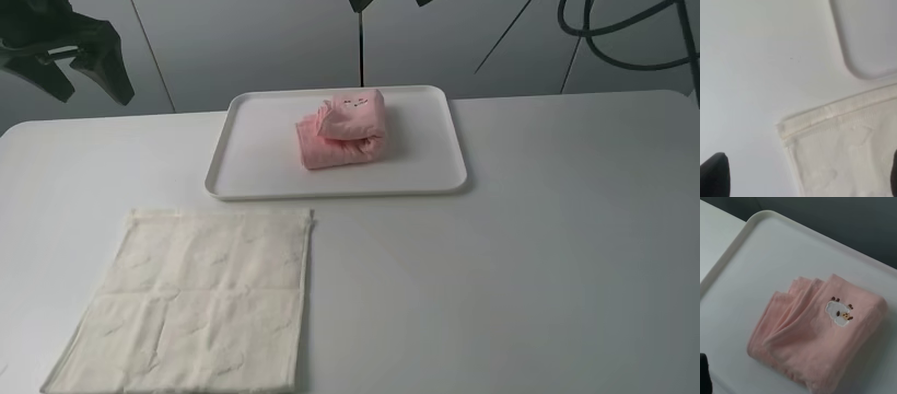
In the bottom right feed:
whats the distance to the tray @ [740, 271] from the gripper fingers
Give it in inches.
13.3 in

